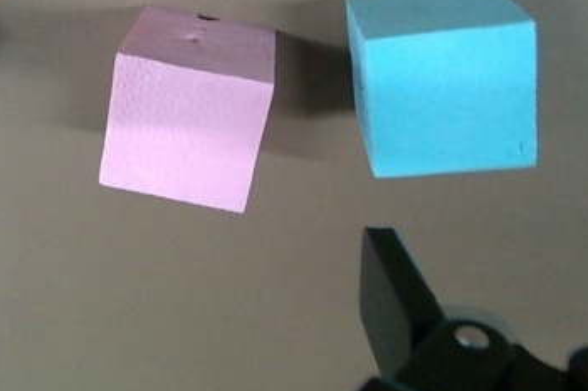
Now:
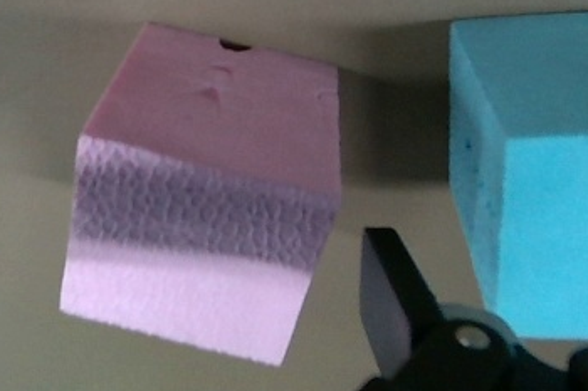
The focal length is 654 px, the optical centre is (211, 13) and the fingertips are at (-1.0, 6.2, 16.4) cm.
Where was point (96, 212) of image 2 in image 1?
[125, 106]
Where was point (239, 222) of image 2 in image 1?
[214, 106]
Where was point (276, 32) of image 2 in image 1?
[234, 9]
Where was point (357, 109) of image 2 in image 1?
[291, 62]
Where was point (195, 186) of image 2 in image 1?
[186, 83]
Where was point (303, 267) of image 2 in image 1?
[254, 134]
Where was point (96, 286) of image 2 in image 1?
[124, 161]
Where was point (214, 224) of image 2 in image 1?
[198, 108]
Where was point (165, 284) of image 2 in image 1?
[168, 156]
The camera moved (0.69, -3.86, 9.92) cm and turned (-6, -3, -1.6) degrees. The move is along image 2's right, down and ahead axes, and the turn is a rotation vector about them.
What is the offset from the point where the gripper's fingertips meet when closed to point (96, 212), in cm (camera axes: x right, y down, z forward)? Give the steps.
Match in image 1: (125, 106)
Lens distortion: small
With the camera's turn undone = (125, 106) rotated by (6, 3, 1.6) degrees = (159, 35)
Disparity in y = 35 - 212 = -177 px
Pixels from centre = 35 - 13 = 22 px
Depth = (focal length * move down - pixels from centre * move ahead) / disparity = (654 * (-3.86) - 22 * 9.92) / (-177) = (-2524.44 - 218.24) / (-177) = -2742.68 / (-177) = 15.5 cm
Right of the camera = (x - centre x) * depth / focal length = (96 - 211) * 15.5 / 654 = -2.7 cm
Down from the camera = (y - centre y) * depth / focal length = (212 - 13) * 15.5 / 654 = 4.7 cm
From the fingertips = (right, down, depth) - fingertips = (-2.7, 4.7, 15.5) - (-1.0, 6.2, 16.4) = (-1.7, -1.5, -0.9) cm
Between the fingers? maybe
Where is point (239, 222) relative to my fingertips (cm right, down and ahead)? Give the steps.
Match in image 1: (214, 106)
Lens distortion: small
With the camera's turn undone = (214, 106) rotated by (6, 3, 1.6) degrees = (246, 38)
Disparity in y = 38 - 222 = -184 px
Pixels from centre = 38 - 13 = 25 px
Depth = (focal length * move down - pixels from centre * move ahead) / disparity = (654 * (-3.86) - 25 * 9.92) / (-184) = (-2524.44 - 248) / (-184) = -2772.44 / (-184) = 15.1 cm
Right of the camera = (x - centre x) * depth / focal length = (239 - 211) * 15.1 / 654 = 0.6 cm
Down from the camera = (y - centre y) * depth / focal length = (222 - 13) * 15.1 / 654 = 4.8 cm
From the fingertips = (right, down, depth) - fingertips = (0.6, 4.8, 15.1) - (-1.0, 6.2, 16.4) = (1.6, -1.4, -1.3) cm
Between the fingers? maybe
